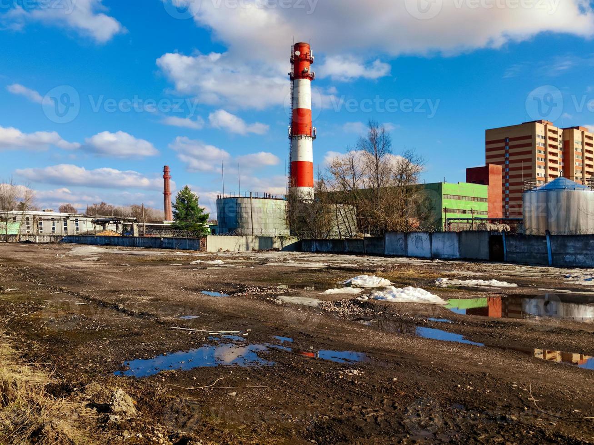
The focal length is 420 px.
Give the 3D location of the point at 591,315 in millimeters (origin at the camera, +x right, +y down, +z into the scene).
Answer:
(6521, 2061, 9289)

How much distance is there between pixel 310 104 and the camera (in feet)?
144

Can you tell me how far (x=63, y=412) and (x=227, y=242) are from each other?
32.6 metres

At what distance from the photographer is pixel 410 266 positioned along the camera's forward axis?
874 inches

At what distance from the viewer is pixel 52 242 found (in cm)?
5288

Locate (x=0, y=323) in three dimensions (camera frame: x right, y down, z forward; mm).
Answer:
(-5774, 1967, 8148)

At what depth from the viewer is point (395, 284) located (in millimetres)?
14641

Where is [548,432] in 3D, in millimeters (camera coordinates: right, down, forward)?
(2333, 1952, 3889)

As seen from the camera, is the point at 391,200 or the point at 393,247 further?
the point at 391,200

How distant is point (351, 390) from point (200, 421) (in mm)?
1800

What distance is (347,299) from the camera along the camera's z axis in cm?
1116

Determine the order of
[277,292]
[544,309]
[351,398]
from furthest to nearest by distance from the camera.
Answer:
[277,292]
[544,309]
[351,398]

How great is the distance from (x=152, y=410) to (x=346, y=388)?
2.18 m

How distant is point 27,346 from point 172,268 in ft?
47.3

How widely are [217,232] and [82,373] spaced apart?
136 ft

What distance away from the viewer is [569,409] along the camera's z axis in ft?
14.4

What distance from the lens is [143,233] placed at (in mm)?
46031

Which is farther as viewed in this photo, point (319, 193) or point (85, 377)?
point (319, 193)

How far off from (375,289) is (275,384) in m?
8.54

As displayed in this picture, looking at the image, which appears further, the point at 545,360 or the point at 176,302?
the point at 176,302

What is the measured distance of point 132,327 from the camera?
318 inches

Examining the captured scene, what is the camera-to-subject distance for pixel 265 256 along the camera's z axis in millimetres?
30062

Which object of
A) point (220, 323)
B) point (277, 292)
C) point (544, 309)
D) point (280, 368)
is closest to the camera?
point (280, 368)
